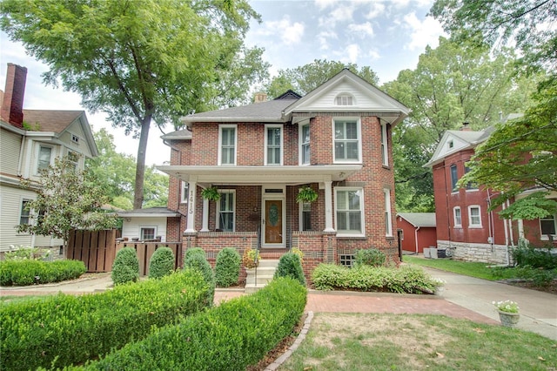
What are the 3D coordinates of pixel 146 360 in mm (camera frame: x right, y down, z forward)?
(-1122, 1492, 2350)

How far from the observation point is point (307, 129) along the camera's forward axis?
1201 centimetres

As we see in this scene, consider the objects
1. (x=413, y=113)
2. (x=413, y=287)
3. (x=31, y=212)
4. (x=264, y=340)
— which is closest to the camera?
(x=264, y=340)

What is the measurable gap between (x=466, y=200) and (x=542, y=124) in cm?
1064

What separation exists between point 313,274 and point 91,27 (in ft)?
56.4

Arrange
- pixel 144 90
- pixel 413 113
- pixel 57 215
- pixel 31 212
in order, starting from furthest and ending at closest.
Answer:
pixel 413 113
pixel 144 90
pixel 31 212
pixel 57 215

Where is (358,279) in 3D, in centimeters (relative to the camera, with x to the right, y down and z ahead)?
(240, 282, 832)

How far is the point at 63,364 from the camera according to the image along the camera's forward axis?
3260 millimetres

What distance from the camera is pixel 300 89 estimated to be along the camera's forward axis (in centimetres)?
3181

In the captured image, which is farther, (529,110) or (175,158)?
(175,158)

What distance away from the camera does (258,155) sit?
1220cm

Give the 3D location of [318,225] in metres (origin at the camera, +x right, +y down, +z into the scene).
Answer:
(1.56, 1.56, 10.61)

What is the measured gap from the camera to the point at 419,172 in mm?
28531

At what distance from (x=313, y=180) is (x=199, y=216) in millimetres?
5211

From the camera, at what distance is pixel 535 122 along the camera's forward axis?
376 inches

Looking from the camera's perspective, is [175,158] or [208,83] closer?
[175,158]

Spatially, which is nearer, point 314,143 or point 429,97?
point 314,143

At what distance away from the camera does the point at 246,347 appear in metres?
3.20

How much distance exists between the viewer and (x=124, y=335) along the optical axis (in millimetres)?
3717

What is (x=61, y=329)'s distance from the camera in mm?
3168

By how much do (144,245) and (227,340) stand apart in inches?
345

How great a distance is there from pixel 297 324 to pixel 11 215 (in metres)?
15.7

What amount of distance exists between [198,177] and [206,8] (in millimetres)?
17980
